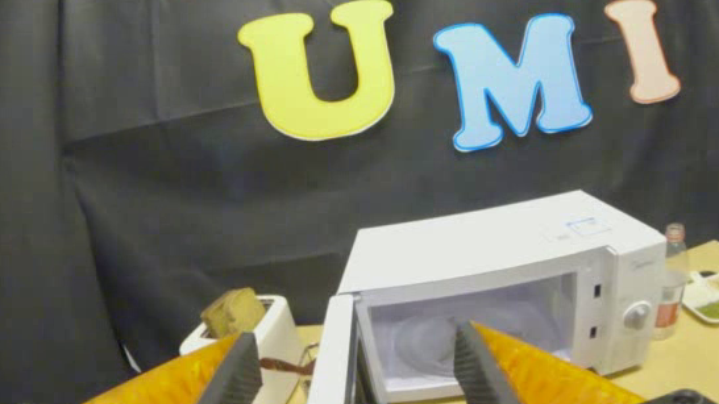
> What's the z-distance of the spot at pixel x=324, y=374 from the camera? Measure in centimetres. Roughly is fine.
Around 37 centimetres.
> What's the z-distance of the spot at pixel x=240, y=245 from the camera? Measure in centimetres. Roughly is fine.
Around 90 centimetres.
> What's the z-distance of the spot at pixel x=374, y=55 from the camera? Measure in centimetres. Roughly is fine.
Around 88 centimetres.
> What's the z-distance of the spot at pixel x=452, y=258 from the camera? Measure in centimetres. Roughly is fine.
Around 56 centimetres.
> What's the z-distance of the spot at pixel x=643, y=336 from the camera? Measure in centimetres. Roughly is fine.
Around 49 centimetres.
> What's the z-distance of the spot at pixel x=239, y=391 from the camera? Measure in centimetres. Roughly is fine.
Around 12 centimetres.
